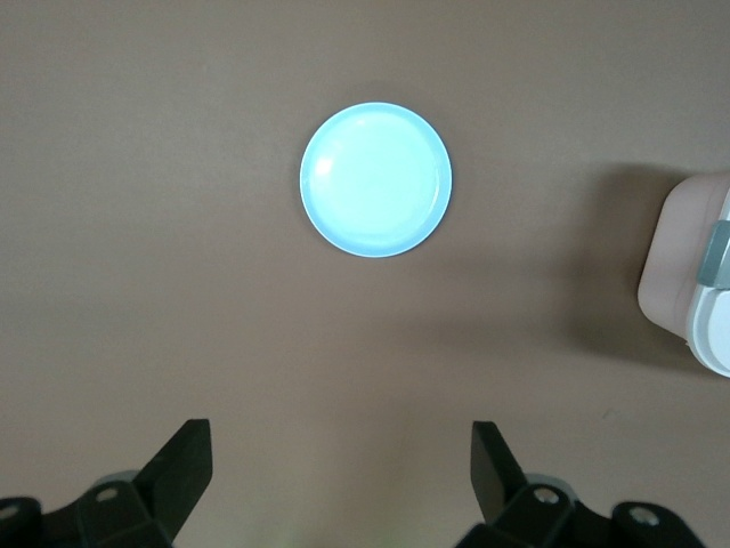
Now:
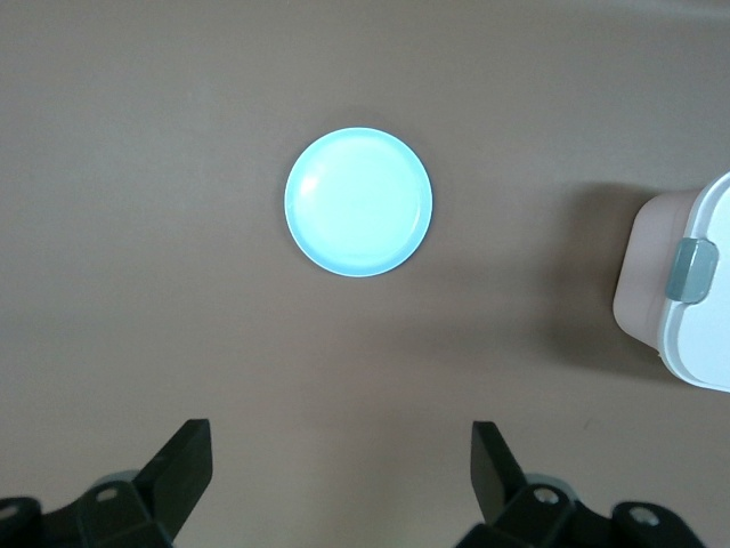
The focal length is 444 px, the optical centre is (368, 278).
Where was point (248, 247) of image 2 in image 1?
[262, 225]
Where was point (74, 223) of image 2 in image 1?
[89, 198]
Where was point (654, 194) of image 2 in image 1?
[686, 176]
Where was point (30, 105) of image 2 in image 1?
[45, 77]
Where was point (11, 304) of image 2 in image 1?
[28, 278]
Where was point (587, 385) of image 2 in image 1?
[608, 374]
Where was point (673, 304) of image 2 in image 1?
[705, 290]
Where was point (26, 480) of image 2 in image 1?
[44, 451]
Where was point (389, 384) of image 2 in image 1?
[403, 367]
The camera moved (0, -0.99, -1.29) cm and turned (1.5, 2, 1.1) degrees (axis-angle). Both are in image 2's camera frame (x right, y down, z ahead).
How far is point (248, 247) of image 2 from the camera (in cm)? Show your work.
Match in image 1: (262, 225)
Lens distortion: small
Without the rotation = (262, 225) rotated by (-1.5, -2, -1.1) degrees = (245, 239)
Disparity in y = 239 - 247 = -8 px, too small to triangulate
Depth by eye ≈ 57.7 cm
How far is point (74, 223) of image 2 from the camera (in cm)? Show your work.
Match in image 1: (89, 198)
Lens distortion: small
Without the rotation = (89, 198) rotated by (-1.5, -2, -1.1) degrees = (67, 214)
Disparity in y = 214 - 223 = -9 px, too small to triangulate
Depth by eye ≈ 56.2 cm
